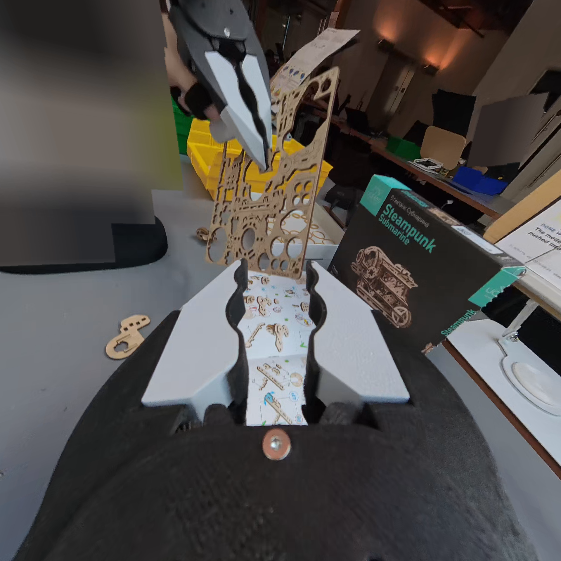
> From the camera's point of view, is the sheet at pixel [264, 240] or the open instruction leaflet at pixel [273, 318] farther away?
The open instruction leaflet
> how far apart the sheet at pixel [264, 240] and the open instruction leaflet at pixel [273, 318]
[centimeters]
10.9 cm
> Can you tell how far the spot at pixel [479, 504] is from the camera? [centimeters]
4.5 cm
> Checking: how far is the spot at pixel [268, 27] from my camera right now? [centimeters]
485.1 cm
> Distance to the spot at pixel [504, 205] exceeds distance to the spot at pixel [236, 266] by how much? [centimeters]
145.3 cm
